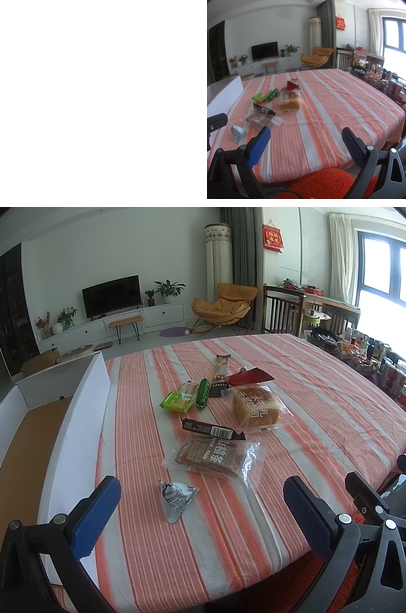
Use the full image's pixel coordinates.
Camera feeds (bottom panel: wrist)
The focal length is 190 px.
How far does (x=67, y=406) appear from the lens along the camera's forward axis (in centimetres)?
41.9

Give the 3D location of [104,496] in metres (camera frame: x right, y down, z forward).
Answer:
(-0.052, 0.044, 0.084)

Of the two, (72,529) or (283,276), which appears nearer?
(72,529)

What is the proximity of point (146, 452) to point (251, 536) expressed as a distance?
20.7cm

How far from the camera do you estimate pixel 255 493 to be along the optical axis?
239 mm

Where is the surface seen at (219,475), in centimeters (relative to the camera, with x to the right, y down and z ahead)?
(2.4, 9.2, 26.1)

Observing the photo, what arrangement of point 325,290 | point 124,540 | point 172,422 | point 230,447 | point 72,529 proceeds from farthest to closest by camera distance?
point 325,290, point 172,422, point 230,447, point 124,540, point 72,529

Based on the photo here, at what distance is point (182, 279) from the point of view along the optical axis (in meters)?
2.46

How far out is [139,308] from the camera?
2.48 meters

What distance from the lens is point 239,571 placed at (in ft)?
0.52

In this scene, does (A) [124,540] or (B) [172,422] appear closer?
(A) [124,540]

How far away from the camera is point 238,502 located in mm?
232

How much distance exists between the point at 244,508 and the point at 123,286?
3077 mm

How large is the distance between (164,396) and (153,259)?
9.513 ft

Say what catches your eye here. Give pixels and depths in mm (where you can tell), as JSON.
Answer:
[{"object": "long brown stick", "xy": [220, 372]}, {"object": "bare cardboard floor", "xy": [11, 457]}, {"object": "striped tablecloth", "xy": [323, 407], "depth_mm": 382}, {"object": "green tube", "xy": [203, 393], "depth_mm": 398}, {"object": "long white box", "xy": [83, 426], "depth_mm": 258}, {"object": "red packet", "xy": [248, 377], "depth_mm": 361}]

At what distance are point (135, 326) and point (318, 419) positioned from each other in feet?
9.02

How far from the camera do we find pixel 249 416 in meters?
0.30

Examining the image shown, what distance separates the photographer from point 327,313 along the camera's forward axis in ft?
8.09
